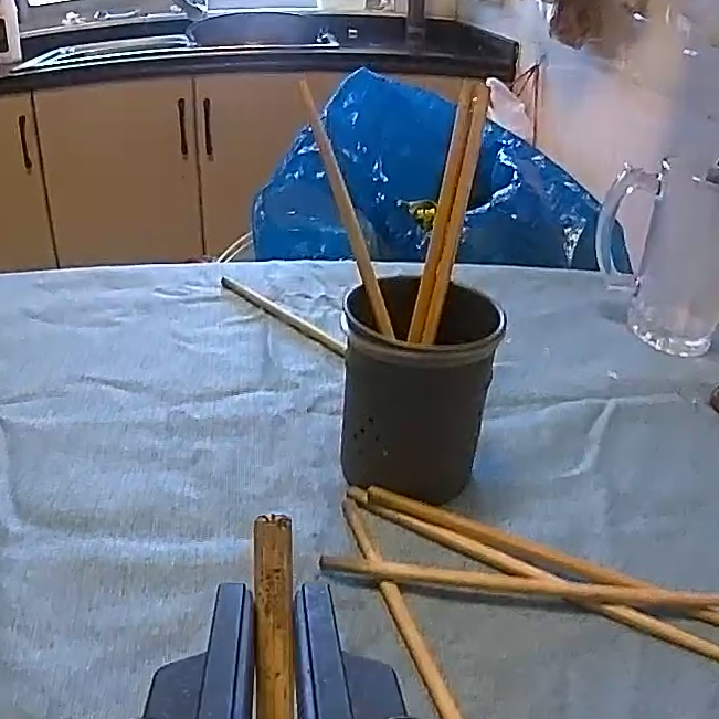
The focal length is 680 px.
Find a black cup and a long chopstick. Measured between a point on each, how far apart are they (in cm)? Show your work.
Black cup: at (410, 422), depth ~ 32.6 cm
Long chopstick: at (441, 517), depth ~ 34.0 cm
Gap in the image plane ~ 5.2 cm
Depth gap = 34.0 - 32.6 = 1.4 cm
Straight-line distance = sqrt(gap in the image plane**2 + depth gap**2) = sqrt(5.2**2 + 1.4**2) = 5.4 cm
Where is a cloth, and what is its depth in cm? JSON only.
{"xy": [35, 517], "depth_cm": 35.2}
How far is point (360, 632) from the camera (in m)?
0.298
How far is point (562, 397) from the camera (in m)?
0.439
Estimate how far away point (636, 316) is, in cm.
51.3
